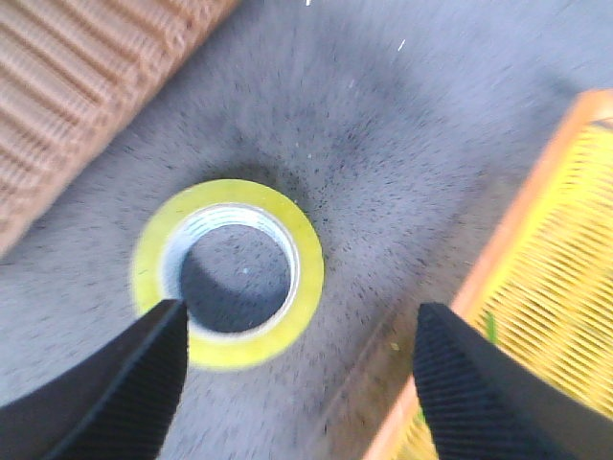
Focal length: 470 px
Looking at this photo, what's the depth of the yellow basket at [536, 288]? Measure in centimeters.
32.3 cm

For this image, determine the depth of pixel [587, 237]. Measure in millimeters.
332 mm

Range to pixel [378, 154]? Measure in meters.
0.339 m

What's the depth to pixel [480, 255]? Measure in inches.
13.0 in

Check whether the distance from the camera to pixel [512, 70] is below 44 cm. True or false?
true

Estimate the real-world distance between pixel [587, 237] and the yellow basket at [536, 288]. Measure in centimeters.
5.4 cm

